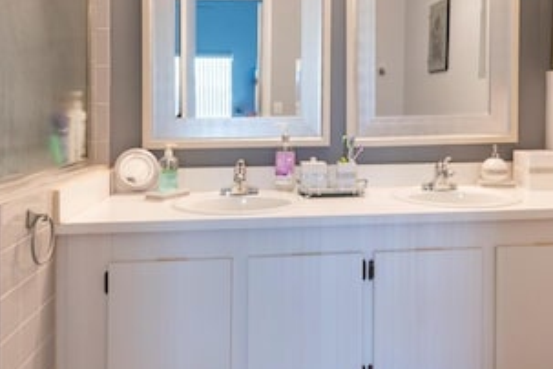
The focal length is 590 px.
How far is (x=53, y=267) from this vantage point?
5.64ft

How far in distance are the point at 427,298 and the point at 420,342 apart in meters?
0.14

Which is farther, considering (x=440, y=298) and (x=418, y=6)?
(x=418, y=6)

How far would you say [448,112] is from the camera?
2.37 meters

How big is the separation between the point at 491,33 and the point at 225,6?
1.07 meters

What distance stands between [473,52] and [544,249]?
0.89m

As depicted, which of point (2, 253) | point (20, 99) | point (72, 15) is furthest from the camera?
point (72, 15)

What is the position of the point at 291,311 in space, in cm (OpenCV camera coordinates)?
(5, 39, 179)

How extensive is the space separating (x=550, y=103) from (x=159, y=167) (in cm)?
159

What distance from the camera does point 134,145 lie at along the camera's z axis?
227 centimetres

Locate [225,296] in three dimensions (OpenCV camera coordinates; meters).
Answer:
(-0.15, 0.34, 1.77)

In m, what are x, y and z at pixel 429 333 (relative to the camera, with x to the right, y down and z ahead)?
(0.49, 0.47, 1.85)

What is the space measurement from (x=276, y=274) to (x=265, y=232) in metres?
0.13

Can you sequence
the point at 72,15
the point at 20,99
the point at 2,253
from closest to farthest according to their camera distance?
the point at 2,253
the point at 20,99
the point at 72,15

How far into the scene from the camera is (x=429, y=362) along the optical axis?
185 centimetres

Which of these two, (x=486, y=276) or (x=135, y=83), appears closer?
(x=486, y=276)

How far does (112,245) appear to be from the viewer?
174 cm

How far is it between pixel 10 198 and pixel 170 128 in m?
0.90

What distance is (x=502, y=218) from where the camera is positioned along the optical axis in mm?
1843

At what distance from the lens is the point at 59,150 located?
6.28 ft

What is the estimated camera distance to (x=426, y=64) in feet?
7.71

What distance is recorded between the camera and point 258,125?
2.29 metres
